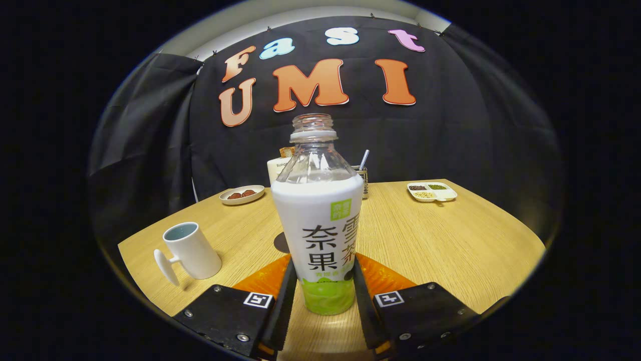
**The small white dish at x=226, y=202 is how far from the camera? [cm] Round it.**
Roughly 48cm.

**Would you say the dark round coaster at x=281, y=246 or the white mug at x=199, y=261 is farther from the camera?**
I think the dark round coaster.

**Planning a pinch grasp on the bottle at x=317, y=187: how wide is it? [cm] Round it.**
I'd say 5cm.

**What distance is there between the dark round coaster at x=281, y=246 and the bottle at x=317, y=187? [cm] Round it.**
About 23cm, straight-line.

